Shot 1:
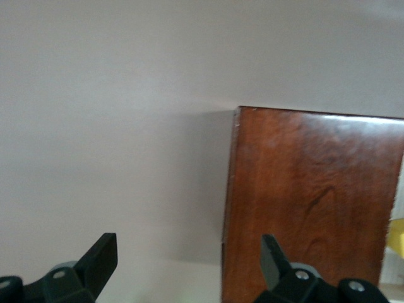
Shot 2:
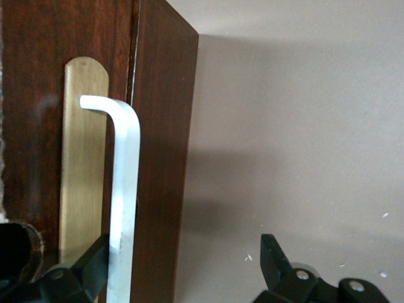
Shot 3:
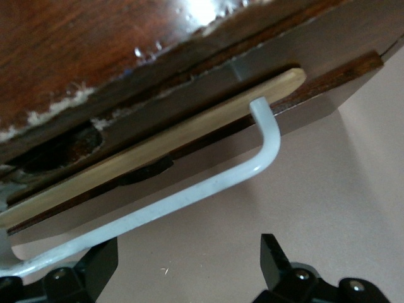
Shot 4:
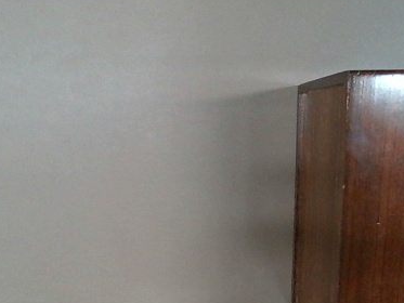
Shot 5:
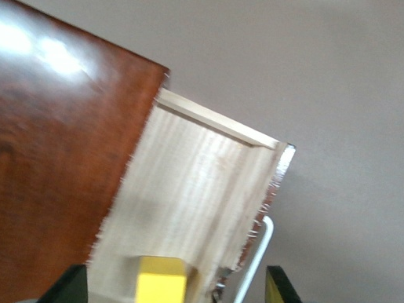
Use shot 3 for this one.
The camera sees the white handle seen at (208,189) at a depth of 11.4 centimeters.
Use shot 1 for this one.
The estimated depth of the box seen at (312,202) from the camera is 39.1 centimeters.
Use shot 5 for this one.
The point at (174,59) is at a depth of 47.0 centimeters.
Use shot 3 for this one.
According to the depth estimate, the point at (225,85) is 9.4 centimeters from the camera.
